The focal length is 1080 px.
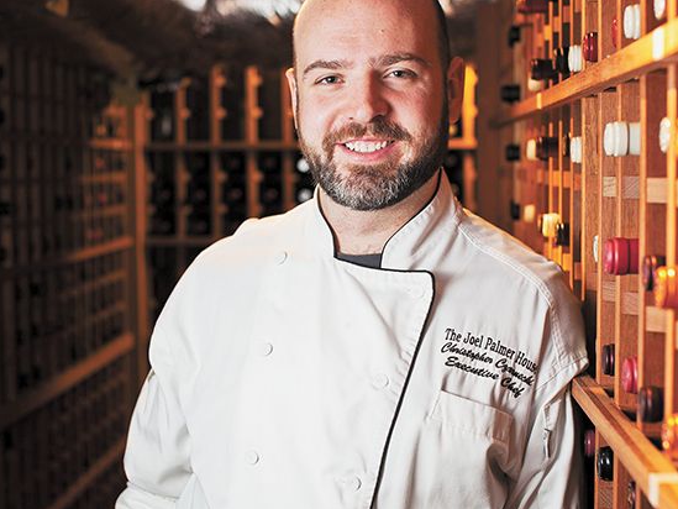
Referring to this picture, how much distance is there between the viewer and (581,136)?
157 centimetres

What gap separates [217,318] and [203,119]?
358cm

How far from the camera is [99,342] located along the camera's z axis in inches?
185

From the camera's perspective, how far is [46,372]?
13.0ft

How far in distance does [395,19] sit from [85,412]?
3385mm

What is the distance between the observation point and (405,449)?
141 centimetres

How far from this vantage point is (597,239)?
4.70 ft

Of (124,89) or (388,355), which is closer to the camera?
(388,355)

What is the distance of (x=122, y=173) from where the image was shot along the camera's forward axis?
5068mm

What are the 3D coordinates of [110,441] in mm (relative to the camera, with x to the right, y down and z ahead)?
(-1036, 849, 4951)

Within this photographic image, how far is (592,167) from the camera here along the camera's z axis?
1.51m

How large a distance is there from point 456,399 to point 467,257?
216mm

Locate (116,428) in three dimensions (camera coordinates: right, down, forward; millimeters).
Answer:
(-1036, 809, 5087)

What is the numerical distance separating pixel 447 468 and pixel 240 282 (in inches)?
16.8

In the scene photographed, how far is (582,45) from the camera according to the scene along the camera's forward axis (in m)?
1.49

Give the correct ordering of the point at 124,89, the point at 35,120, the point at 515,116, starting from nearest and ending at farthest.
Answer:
the point at 515,116, the point at 35,120, the point at 124,89

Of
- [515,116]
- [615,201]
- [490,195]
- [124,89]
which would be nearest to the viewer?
[615,201]

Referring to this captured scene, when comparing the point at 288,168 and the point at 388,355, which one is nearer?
the point at 388,355

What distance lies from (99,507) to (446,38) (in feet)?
11.9

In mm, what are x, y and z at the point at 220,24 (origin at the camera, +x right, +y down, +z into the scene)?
(-444, -863, 4062)

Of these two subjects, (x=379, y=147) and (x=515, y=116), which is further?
(x=515, y=116)

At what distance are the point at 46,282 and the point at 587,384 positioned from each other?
292 cm

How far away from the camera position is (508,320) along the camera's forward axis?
1466mm
